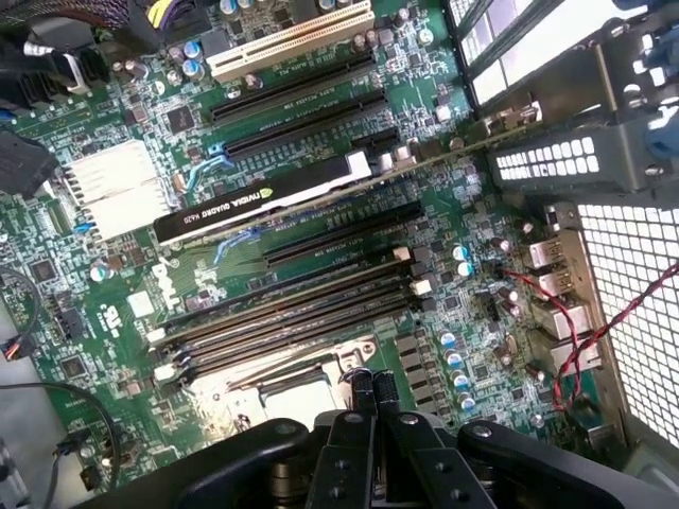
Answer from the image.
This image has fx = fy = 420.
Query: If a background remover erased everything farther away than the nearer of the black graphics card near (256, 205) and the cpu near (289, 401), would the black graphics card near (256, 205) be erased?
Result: No
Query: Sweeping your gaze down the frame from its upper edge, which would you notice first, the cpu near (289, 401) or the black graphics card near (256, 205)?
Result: The black graphics card
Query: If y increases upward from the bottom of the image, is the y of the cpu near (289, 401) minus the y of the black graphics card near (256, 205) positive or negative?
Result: Negative
